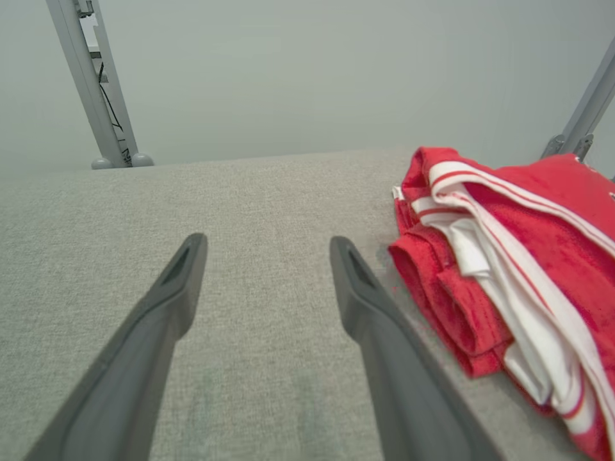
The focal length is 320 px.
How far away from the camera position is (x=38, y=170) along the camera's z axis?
1.796 feet

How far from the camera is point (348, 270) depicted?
0.093 m

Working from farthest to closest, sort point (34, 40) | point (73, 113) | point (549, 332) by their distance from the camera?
point (73, 113), point (34, 40), point (549, 332)

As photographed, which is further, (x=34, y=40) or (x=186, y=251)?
(x=34, y=40)

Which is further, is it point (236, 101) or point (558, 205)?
point (236, 101)

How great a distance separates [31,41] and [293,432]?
650 millimetres

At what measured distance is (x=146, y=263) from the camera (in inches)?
7.91

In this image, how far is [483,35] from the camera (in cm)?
60.4

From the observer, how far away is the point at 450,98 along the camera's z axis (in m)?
0.668

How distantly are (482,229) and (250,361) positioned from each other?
5.11 inches

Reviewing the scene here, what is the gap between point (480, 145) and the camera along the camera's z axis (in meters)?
0.758

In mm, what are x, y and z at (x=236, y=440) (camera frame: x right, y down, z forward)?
(-30, 90, 131)

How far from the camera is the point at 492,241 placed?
15.5cm

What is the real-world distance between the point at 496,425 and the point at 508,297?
5.9 centimetres

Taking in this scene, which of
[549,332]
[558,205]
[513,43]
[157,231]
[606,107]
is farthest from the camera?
[606,107]

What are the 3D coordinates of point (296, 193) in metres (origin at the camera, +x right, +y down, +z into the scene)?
(-0.010, -0.034, 0.284)

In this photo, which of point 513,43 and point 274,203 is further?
point 513,43

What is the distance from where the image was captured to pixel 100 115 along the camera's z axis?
53.0cm

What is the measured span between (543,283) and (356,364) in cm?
9.4

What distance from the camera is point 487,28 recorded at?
59.7cm

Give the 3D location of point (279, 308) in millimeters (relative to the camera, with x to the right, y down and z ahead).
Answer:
(-16, 45, 184)

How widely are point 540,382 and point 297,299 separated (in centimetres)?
12.0

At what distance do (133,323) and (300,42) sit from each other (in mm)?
593
